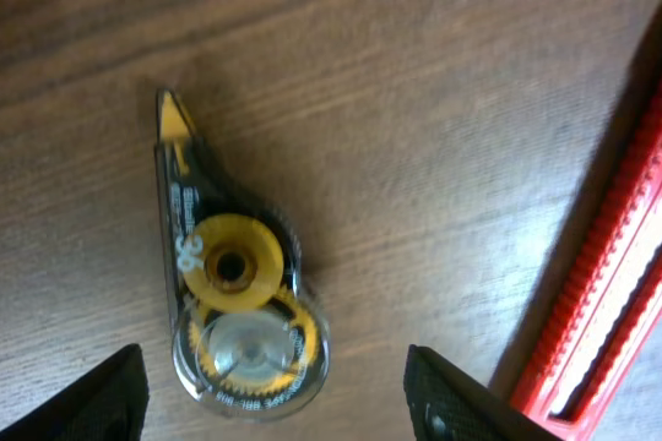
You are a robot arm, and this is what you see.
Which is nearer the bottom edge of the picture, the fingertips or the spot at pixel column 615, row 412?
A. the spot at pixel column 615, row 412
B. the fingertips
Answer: A
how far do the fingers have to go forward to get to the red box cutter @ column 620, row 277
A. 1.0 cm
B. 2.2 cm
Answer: B
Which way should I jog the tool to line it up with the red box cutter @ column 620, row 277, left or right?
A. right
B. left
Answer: A
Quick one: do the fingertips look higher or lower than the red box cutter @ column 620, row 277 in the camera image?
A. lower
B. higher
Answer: A
